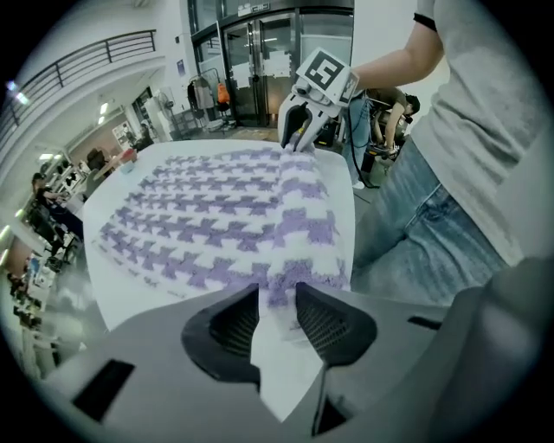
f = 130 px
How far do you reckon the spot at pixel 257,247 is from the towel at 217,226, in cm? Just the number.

8

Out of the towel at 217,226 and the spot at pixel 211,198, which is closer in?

towel at 217,226

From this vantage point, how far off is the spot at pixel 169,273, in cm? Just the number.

15

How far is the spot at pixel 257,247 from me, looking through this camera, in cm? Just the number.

17

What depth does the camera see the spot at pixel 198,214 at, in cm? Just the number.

21

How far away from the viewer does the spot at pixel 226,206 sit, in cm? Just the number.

22

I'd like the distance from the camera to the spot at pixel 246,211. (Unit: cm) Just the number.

21

